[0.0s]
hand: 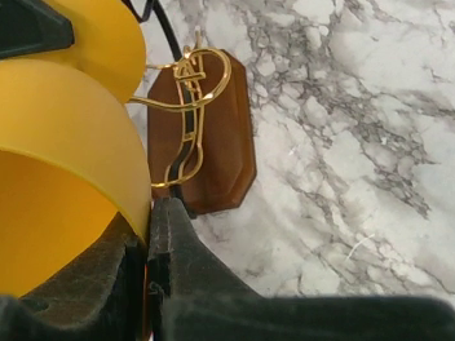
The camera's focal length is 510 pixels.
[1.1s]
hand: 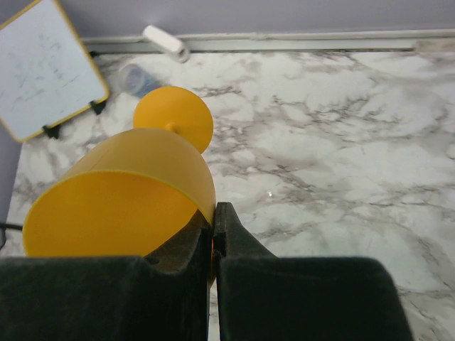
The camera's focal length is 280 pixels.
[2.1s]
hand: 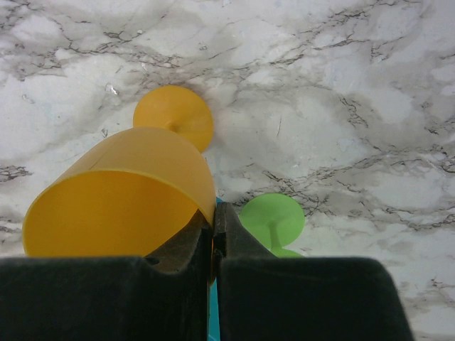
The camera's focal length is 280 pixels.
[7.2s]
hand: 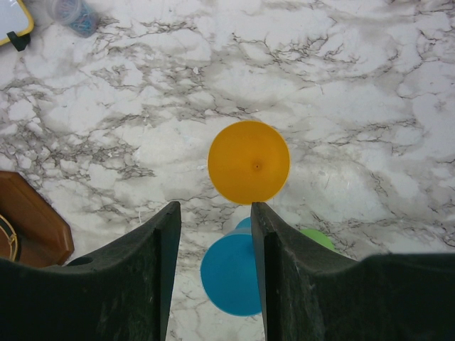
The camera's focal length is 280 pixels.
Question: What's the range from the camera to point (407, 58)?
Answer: Measured from the camera, point (407, 58) is 40.3 cm away.

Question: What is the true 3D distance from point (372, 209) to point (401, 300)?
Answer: The distance from point (372, 209) to point (401, 300) is 42.4 cm.

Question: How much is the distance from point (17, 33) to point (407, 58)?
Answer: Point (17, 33) and point (407, 58) are 63.9 cm apart.

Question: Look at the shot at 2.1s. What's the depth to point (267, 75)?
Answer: Measured from the camera, point (267, 75) is 25.8 cm away.

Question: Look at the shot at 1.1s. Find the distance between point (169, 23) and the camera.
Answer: Seen from the camera, point (169, 23) lies at a depth of 54.3 cm.

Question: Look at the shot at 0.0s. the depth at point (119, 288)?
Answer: Point (119, 288) appears at a camera distance of 8.4 cm.

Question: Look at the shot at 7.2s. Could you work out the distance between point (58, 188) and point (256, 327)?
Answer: A string stretched from point (58, 188) to point (256, 327) would measure 41.5 cm.

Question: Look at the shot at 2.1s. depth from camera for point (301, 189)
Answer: The image puts point (301, 189) at a depth of 30.3 cm.

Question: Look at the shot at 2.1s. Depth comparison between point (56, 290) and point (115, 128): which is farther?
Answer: When point (56, 290) and point (115, 128) are compared by camera distance, the farther is point (115, 128).

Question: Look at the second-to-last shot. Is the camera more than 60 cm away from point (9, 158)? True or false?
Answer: False.

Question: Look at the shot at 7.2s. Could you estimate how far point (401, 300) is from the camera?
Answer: Relative to the camera, point (401, 300) sits at a depth of 3.2 cm.

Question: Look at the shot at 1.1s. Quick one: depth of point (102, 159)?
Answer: By my estimate, point (102, 159) is 11.5 cm from the camera.

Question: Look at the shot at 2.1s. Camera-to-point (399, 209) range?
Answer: The z-distance from the camera to point (399, 209) is 30.9 cm.

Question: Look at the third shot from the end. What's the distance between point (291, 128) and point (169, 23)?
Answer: Point (291, 128) and point (169, 23) are 31.9 cm apart.

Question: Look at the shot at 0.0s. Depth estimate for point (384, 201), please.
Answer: Point (384, 201) is at a depth of 52.9 cm.

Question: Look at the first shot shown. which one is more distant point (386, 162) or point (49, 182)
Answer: Between point (386, 162) and point (49, 182), the more distant from the lens is point (386, 162).

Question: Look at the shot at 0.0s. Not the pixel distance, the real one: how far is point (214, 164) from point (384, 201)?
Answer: The straight-line distance between point (214, 164) and point (384, 201) is 18.9 cm.

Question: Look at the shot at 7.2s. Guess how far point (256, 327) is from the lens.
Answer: The image puts point (256, 327) at a depth of 43.4 cm.

